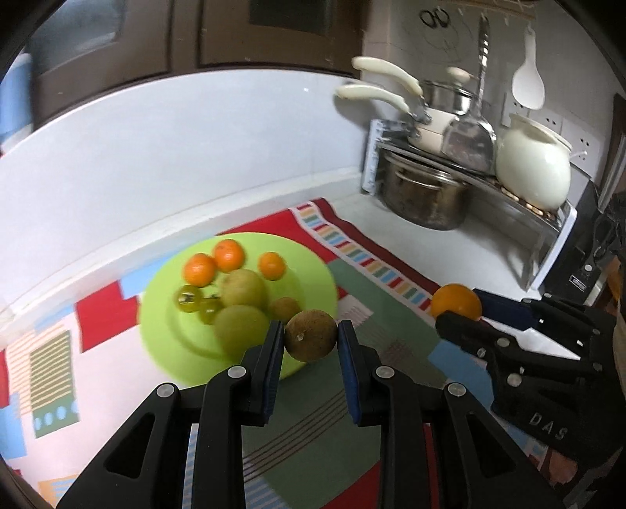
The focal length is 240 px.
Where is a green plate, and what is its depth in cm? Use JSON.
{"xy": [164, 325], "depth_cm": 21.2}
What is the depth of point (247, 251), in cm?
30.8
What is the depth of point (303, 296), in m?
0.26
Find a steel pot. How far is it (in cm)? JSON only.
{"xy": [423, 196], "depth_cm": 37.6}
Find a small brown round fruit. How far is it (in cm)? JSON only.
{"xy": [311, 340], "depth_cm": 11.4}
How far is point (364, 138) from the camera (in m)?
0.44
